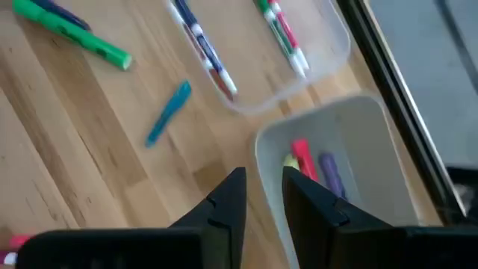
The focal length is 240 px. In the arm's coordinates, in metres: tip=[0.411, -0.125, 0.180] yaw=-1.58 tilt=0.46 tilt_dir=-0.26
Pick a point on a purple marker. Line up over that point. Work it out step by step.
Purple marker: at (327, 164)
Where the gripper would land: (232, 163)
Error right in the picture ≈ 0.115 m
Error up in the picture ≈ -0.001 m
Picture right, in the arm's axes = (cos(yaw), sin(yaw)) = (cos(-1.58), sin(-1.58)) = (-0.009, -1.000)
Picture up, in the arm's axes = (-sin(yaw), cos(yaw)) = (1.000, -0.009)
Move = error right × picture right + error up × picture up = 0.115 × (-0.009, -1.000) + (-0.001) × (1.000, -0.009) = (-0.002, -0.115) m
New position = tip + move = (0.411, -0.125) + (-0.002, -0.115) = (0.409, -0.240) m
Length of the move = √((-0.002)² + (-0.115)²) = 0.115 m
Lined up already (within 0.02 m)? 0.115 ≥ 0.02, so no
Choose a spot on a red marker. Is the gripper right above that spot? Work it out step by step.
Red marker: at (301, 152)
Where the gripper would land: (232, 163)
Error right in the picture ≈ 0.080 m
Error up in the picture ≈ 0.015 m
Picture right, in the arm's axes = (cos(yaw), sin(yaw)) = (cos(-1.58), sin(-1.58)) = (-0.009, -1.000)
Picture up, in the arm's axes = (-sin(yaw), cos(yaw)) = (1.000, -0.009)
Move = error right × picture right + error up × picture up = 0.080 × (-0.009, -1.000) + 0.015 × (1.000, -0.009) = (0.014, -0.080) m
New position = tip + move = (0.411, -0.125) + (0.014, -0.080) = (0.425, -0.205) m
Length of the move = √(0.014² + (-0.080)²) = 0.081 m
Lined up (within 0.02 m)? 0.081 ≥ 0.02, so no
